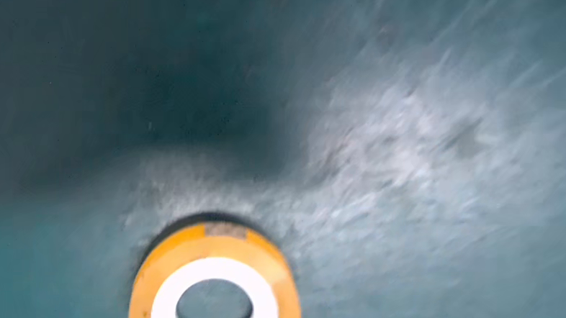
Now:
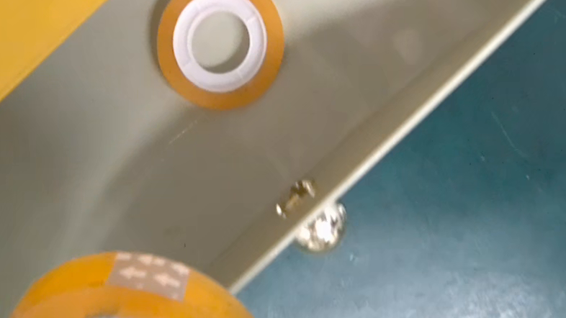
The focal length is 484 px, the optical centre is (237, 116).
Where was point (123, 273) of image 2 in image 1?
moved
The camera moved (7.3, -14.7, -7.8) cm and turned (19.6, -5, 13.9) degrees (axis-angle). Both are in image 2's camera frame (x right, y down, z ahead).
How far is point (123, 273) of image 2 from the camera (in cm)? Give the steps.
In image 1: it moved, so can't triangulate
Depth ≈ 8.2 cm
